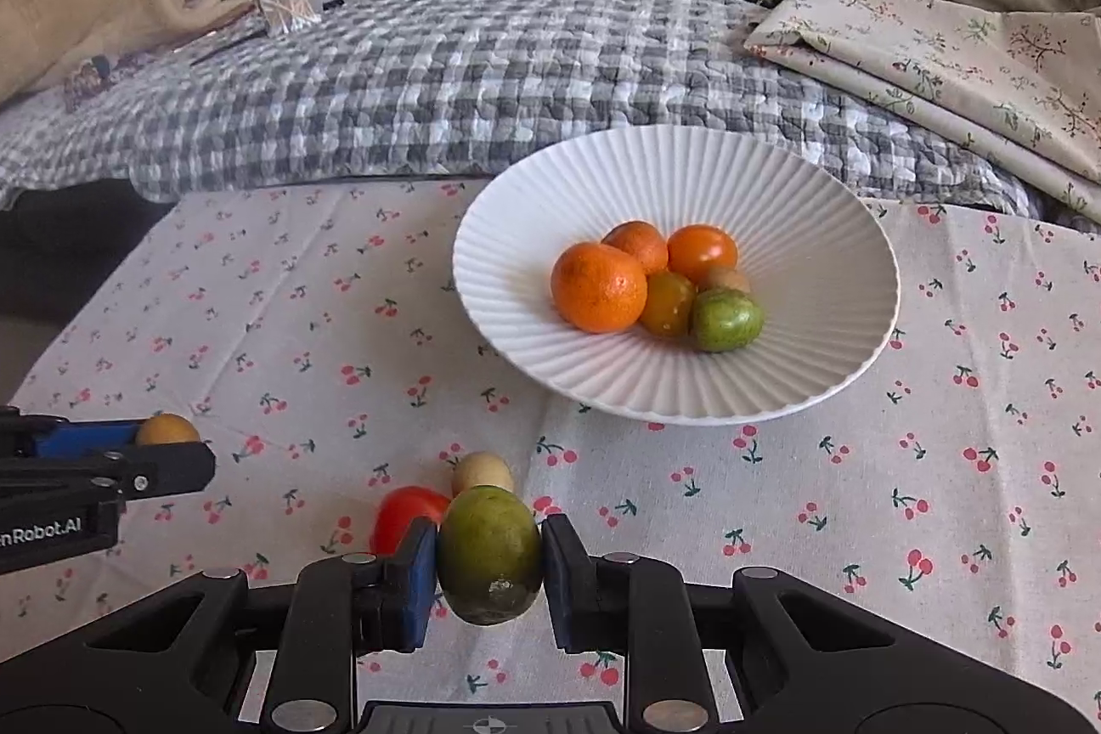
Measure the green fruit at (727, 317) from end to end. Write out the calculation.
Physical size ≈ 2.7 cm
Edges: (727, 289), (727, 352)
Size in the image = 352 - 289 = 63 px
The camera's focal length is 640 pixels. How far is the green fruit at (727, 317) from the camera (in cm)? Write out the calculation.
Distance = focal length × physical size / size in the image = 640 × 2.7 / 63 = 27.4 cm
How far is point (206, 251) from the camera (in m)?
0.437
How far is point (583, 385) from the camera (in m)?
0.241
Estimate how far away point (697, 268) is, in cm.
29.1
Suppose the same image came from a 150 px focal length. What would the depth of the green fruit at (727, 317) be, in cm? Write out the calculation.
Distance = focal length × physical size / size in the image = 150 × 2.7 / 63 = 6.4 cm
